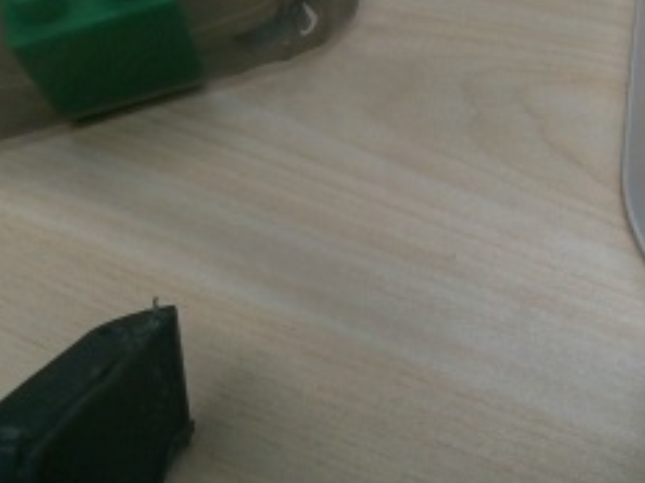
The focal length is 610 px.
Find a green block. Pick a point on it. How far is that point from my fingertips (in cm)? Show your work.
Where the fingertips would meet: at (447, 329), depth ≈ 11.2 cm
Green block: at (95, 26), depth ≈ 11.3 cm
Forward = object depth − fingertip depth = 11.3 − 11.2 = 0.1 cm
Right of the fingertips ≈ -6.6 cm
Down from the fingertips ≈ -5.7 cm
Distance = √(forward² + right² + down²) = √(0.1² + (-6.6)² + (-5.7)²) = 8.7 cm
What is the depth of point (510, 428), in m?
0.098
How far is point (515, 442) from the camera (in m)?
0.097
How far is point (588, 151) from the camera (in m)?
0.125
